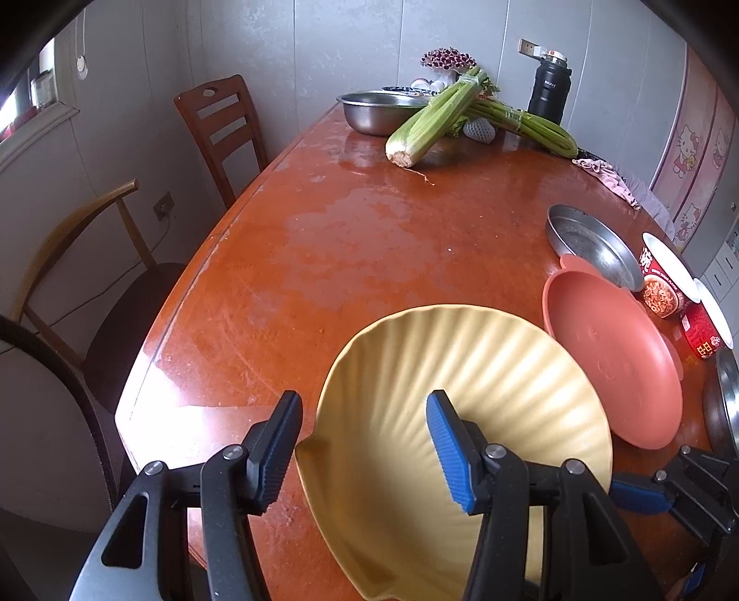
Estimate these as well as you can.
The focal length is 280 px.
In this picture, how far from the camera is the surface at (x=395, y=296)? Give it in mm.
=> 190 millimeters
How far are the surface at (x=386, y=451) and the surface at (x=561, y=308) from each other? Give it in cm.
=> 15.9 centimeters
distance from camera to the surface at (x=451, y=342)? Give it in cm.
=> 14.6 centimeters
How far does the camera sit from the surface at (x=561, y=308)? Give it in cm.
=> 17.2 centimeters
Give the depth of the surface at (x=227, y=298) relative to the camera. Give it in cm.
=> 18.6 centimeters
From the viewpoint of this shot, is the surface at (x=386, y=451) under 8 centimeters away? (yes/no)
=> No
